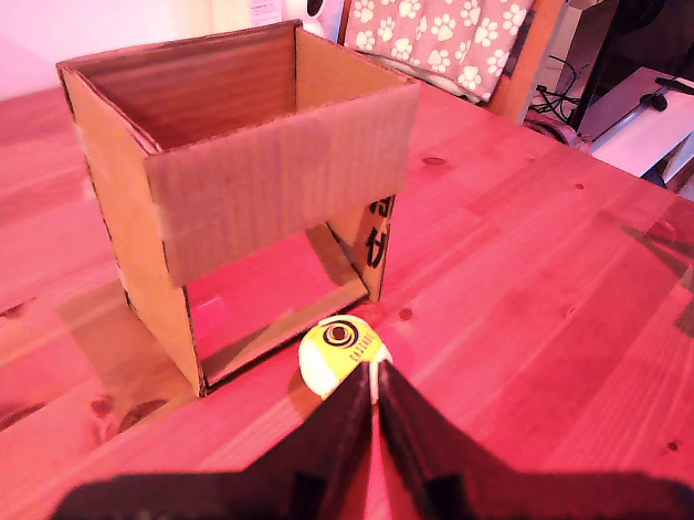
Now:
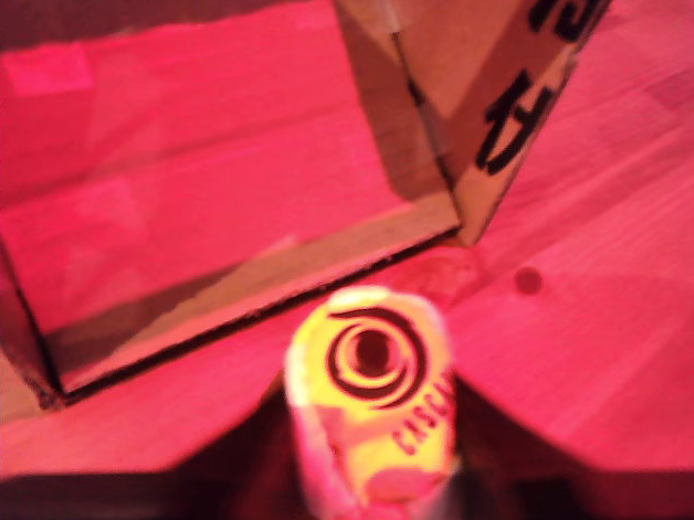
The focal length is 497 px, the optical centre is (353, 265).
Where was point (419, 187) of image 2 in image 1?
[345, 278]
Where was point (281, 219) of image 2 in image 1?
[285, 302]
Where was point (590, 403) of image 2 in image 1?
[436, 361]
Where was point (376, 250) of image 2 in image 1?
[329, 309]
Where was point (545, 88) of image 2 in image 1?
[382, 233]
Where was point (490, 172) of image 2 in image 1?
[374, 267]
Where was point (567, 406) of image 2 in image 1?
[426, 363]
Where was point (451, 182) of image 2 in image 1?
[359, 273]
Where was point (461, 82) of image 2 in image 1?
[353, 232]
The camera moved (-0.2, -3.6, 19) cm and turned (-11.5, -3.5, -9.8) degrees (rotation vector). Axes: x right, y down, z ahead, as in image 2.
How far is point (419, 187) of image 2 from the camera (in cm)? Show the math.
Same point in image 1: (345, 278)
Lens distortion: small
With the camera's turn undone = (345, 278) rotated by (11.5, 3.5, 9.8) degrees = (382, 179)
Shift in x = 382 - 419 = -37 px
Pixels from centre = 382 - 353 = 29 px
Depth = (focal length * move right - pixels from centre * move ahead) / shift = (497 * (-0.2) - 29 * 19) / (-37) = (-99.4 - 551) / (-37) = -650.4 / (-37) = 17.6 cm
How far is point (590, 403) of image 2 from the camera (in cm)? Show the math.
Same point in image 1: (436, 361)
Lens distortion: small
With the camera's turn undone = (436, 361) rotated by (11.5, 3.5, 9.8) degrees = (456, 276)
Shift in x = 456 - 590 = -134 px
Pixels from centre = 456 - 353 = 103 px
Depth = (focal length * move right - pixels from centre * move ahead) / shift = (497 * (-0.2) - 103 * 19) / (-134) = (-99.4 - 1957) / (-134) = -2056.4 / (-134) = 15.3 cm
